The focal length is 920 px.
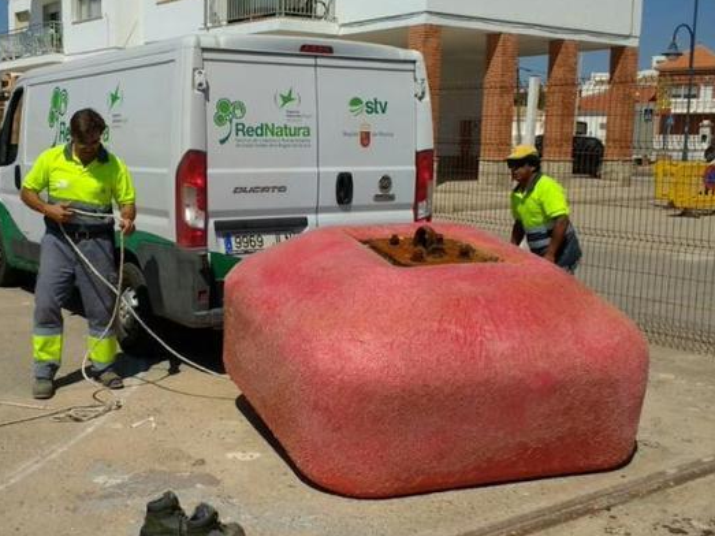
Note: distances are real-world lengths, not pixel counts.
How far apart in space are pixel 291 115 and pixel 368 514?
10.0 feet

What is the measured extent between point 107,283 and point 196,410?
3.52ft

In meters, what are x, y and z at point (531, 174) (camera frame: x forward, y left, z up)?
(6.31, -1.17, 0.64)

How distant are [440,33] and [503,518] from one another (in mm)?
20545

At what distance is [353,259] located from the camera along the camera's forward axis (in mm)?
4507

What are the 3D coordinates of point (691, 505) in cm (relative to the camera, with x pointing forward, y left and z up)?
(429, -151, -108)

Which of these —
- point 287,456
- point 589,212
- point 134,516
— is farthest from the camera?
point 589,212

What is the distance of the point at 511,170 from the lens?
639cm

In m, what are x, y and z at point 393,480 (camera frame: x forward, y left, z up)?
(4.10, -0.16, -0.95)

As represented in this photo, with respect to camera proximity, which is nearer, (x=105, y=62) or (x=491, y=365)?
(x=491, y=365)

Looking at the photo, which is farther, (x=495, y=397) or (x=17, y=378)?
(x=17, y=378)

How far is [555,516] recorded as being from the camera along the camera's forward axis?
13.4ft

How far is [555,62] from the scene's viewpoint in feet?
85.3

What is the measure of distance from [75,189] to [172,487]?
227 cm

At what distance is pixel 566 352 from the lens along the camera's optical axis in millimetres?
4196

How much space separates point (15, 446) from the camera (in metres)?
4.72

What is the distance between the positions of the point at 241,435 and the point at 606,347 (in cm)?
198

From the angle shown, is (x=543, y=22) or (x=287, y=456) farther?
(x=543, y=22)

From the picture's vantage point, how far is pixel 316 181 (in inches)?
249

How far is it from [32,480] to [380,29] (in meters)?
20.6

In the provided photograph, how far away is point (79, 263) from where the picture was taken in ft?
18.9

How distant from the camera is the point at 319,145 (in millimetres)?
6310

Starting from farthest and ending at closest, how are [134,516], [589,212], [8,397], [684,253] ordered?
1. [684,253]
2. [589,212]
3. [8,397]
4. [134,516]
